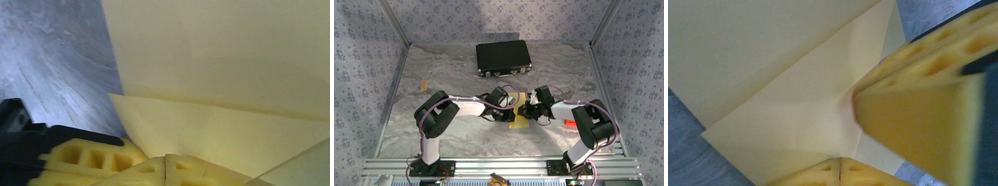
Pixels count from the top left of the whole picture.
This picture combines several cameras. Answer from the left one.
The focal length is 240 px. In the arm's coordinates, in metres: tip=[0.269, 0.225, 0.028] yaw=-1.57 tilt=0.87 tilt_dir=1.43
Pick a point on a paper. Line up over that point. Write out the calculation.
Paper: pixel (223, 23)
Going straight down, the gripper lands at: (186, 155)
Offset right in the image ~ 0.014 m
Offset up in the image ~ 0.056 m
Image right, in the arm's axes = (cos(yaw), sin(yaw)) = (cos(-1.57), sin(-1.57)) = (0.001, -1.000)
Image up, in the arm's axes = (-sin(yaw), cos(yaw)) = (1.000, 0.001)
Move = offset right * image right + offset up * image up = 0.014 * (0.001, -1.000) + 0.056 * (1.000, 0.001) = (0.056, -0.014) m
Goal = tip + move = (0.269, 0.225) + (0.056, -0.014) = (0.325, 0.211) m
Length of the move = sqrt(0.056**2 + (-0.014)**2) = 0.058 m
Lined up before the move (within 0.02 m)? 0.058 >= 0.02, so no
